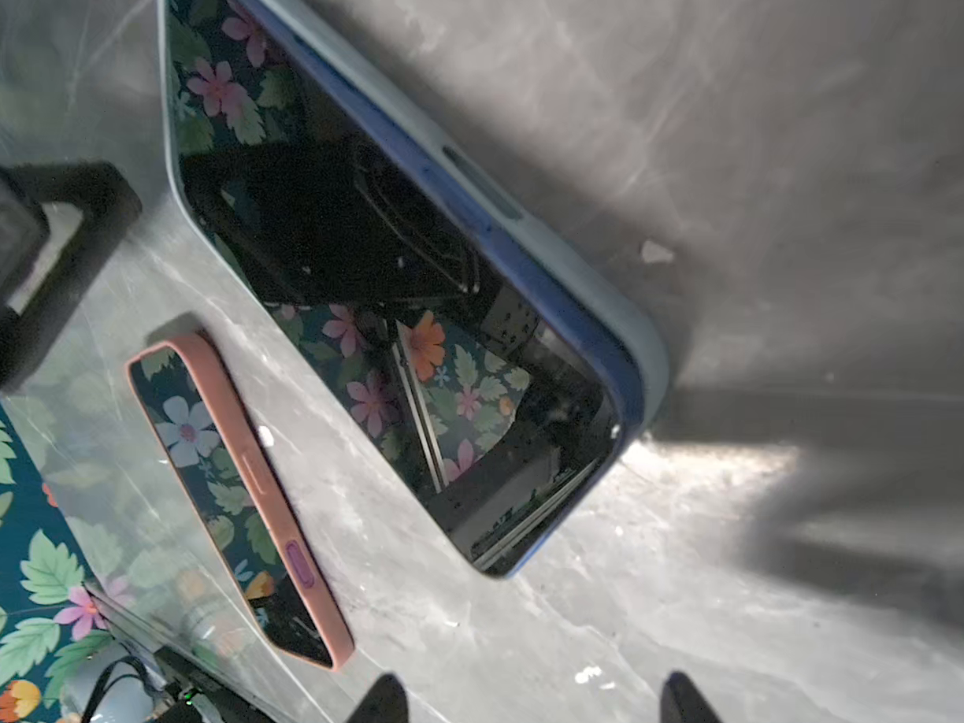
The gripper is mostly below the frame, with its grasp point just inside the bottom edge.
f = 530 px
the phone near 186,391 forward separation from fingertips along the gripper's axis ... 13.4 cm
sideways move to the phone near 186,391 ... left by 13.7 cm
